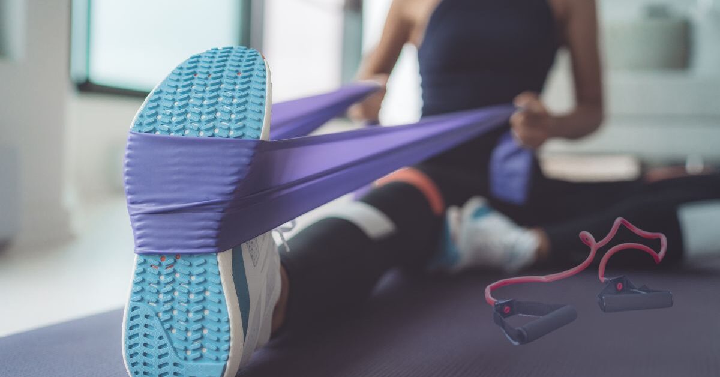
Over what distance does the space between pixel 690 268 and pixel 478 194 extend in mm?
407

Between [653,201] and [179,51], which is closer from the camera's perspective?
[653,201]

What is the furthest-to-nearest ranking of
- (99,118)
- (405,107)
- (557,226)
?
1. (405,107)
2. (99,118)
3. (557,226)

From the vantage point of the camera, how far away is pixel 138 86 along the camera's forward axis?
263cm

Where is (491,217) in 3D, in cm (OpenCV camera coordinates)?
(24, 5, 105)

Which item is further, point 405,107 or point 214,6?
point 405,107

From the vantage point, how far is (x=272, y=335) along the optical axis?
2.07 feet

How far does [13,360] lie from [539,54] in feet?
3.43

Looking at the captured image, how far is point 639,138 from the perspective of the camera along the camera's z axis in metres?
3.00

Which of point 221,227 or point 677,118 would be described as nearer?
point 221,227

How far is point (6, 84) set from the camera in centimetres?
126

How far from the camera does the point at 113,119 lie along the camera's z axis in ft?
7.95

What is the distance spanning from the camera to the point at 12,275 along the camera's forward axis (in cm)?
106

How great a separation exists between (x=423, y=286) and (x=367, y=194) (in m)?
0.18

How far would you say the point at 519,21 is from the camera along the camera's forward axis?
117 cm

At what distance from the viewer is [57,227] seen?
4.70ft

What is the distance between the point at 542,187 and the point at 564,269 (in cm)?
18

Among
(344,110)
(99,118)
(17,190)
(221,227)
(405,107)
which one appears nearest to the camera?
(221,227)

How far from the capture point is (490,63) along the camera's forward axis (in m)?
1.19

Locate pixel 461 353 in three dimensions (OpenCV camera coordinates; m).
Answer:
(0.11, 0.17, 0.61)

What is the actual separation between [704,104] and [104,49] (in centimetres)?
283

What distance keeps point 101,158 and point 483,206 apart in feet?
6.07

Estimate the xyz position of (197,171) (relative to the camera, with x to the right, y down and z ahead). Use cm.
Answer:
(-13, -1, 48)
